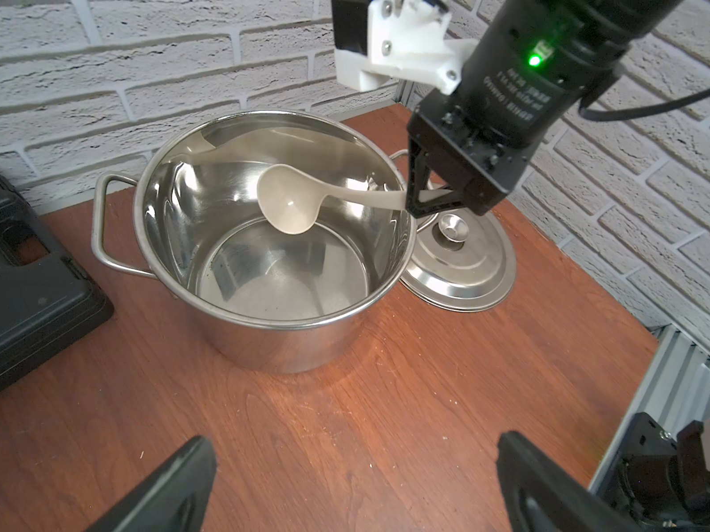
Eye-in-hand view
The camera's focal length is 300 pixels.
Where along the depth axis is the spot at (342, 288), counting from the camera? Round it. -> 44 centimetres
The spot at (550, 333) from the spot at (506, 491), distance? Round it. -> 48 centimetres
Check: the spot at (337, 410) nearer than 20 centimetres to camera? (yes/no) -> no
how far away is the spot at (573, 55) from the camera in this shot
Round it. -> 13 centimetres
Which one is more distant from the lens: the spot at (213, 163) or the spot at (506, 491)? -> the spot at (213, 163)
Given the spot at (318, 410) and the spot at (550, 333), return the one closer to the camera. -> the spot at (318, 410)
How far is the spot at (213, 163) to the spot at (318, 410)? Round it. -> 30 centimetres
